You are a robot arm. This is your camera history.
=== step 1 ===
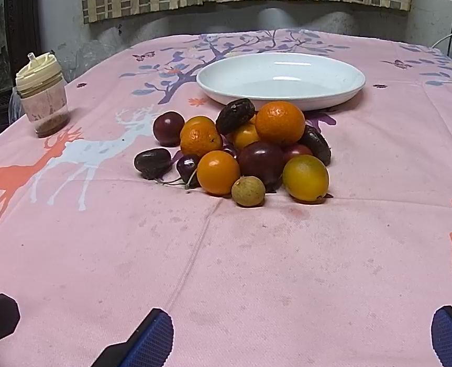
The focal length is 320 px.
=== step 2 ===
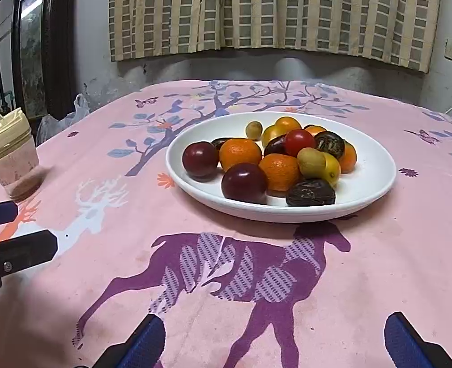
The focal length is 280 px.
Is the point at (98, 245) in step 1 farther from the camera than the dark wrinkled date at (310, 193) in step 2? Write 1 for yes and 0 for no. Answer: 1
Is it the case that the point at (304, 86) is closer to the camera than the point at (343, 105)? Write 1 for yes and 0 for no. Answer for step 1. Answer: 0
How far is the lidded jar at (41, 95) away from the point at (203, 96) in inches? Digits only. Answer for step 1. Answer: 10.5
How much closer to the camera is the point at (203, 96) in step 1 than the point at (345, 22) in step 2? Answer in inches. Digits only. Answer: 14.3
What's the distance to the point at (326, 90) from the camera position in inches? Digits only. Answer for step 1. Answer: 18.5
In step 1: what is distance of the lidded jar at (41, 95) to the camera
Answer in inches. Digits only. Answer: 17.4
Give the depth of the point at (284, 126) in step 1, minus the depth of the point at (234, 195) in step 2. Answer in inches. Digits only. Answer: 1.8
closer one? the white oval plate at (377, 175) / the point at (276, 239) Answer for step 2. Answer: point at (276, 239)
